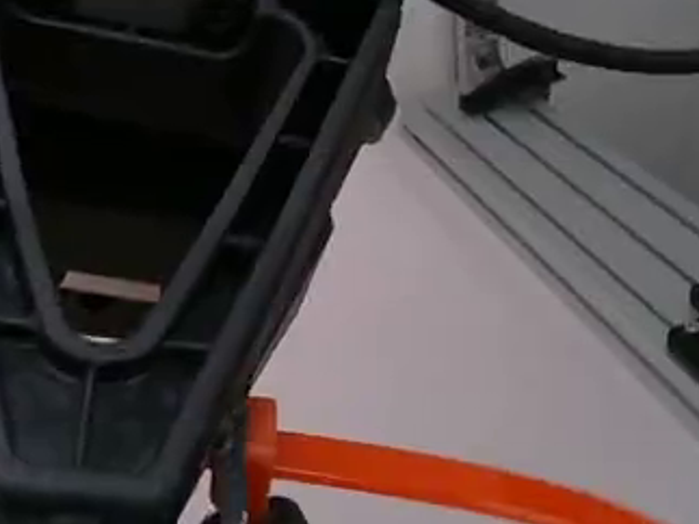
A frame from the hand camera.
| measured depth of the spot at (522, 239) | 70.3 centimetres |
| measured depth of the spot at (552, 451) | 55.8 centimetres |
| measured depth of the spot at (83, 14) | 10.5 centimetres |
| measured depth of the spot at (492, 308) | 67.2 centimetres |
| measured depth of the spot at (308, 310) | 69.4 centimetres |
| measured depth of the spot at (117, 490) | 6.5 centimetres |
